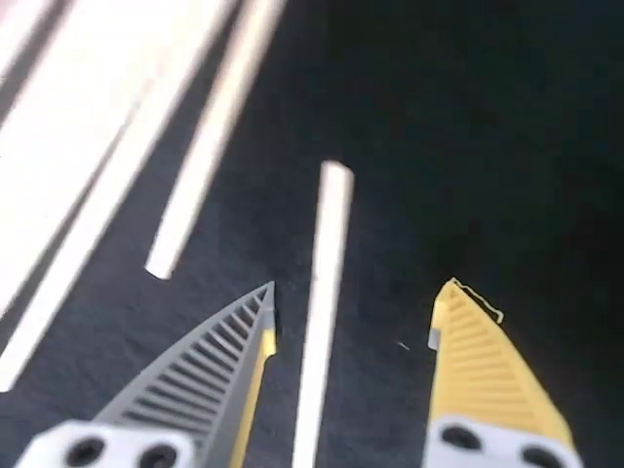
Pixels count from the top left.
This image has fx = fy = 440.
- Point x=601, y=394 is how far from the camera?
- Estimated at 13.8 cm.
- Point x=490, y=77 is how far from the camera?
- Estimated at 11.1 cm.
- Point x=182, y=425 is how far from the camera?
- Estimated at 8.0 cm.
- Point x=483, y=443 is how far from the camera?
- Estimated at 7.1 cm.
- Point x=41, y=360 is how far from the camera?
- Estimated at 14.7 cm.
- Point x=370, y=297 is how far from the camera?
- Estimated at 13.2 cm.
